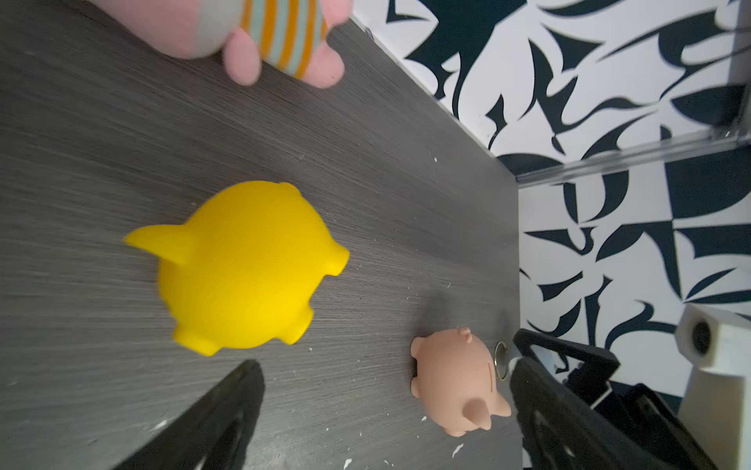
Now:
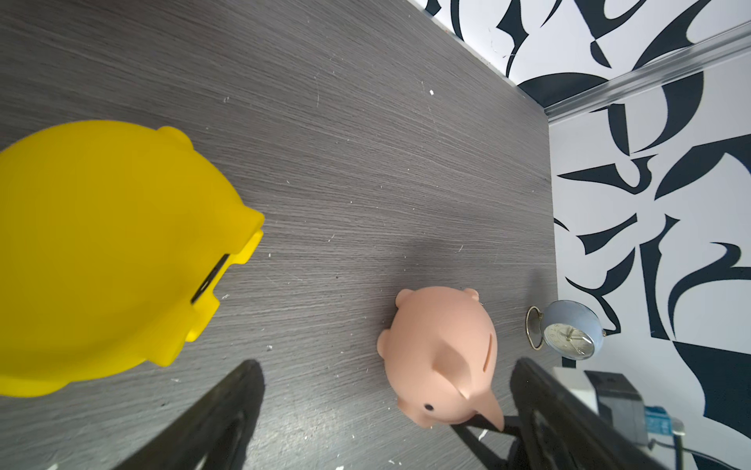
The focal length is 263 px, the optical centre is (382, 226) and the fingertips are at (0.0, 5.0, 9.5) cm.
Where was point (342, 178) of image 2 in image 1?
[370, 221]
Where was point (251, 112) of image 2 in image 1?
[316, 167]
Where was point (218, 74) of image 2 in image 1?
[299, 138]
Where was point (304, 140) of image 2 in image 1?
[347, 190]
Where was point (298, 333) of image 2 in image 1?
[330, 340]
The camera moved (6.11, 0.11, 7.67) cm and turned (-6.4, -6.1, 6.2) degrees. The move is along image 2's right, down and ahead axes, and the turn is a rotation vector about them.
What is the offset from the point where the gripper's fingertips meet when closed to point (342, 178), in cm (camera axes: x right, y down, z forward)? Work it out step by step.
Match in image 1: (370, 221)
Lens distortion: small
Corrected for the turn = (370, 221) rotated by (6.4, 6.1, -6.2) degrees = (396, 191)
Disparity in x = 396 - 342 = 54 px
Pixels from centre = 396 - 382 = 14 px
Depth = (focal length * move right - pixels from centre * move ahead) / disparity = (263 * 6.11 - 14 * 7.67) / 54 = (1606.93 - 107.38) / 54 = 1499.55 / 54 = 27.8 cm
Right of the camera: about -4.2 cm
Down from the camera: about -4.7 cm
From the fingertips = (right, down, depth) - fingertips = (-4.2, -4.7, 27.8) - (0.0, 5.0, 9.5) = (-4.2, -9.7, 18.3) cm
Between the fingers? no
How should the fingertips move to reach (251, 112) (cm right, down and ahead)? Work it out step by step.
Match in image 1: (316, 167)
Lens distortion: small
Corrected for the turn = (316, 167) rotated by (6.4, 6.1, -6.2) degrees = (336, 143)
Disparity in x = 336 - 251 = 85 px
Pixels from centre = 336 - 382 = -46 px
Depth = (focal length * move right - pixels from centre * move ahead) / disparity = (263 * 6.11 - (-46) * 7.67) / 85 = (1606.93 - (-352.82)) / 85 = 1959.75 / 85 = 23.1 cm
Right of the camera: about -11.6 cm
Down from the camera: about -9.4 cm
From the fingertips = (right, down, depth) - fingertips = (-11.6, -9.4, 23.1) - (0.0, 5.0, 9.5) = (-11.6, -14.4, 13.6) cm
Between the fingers? no
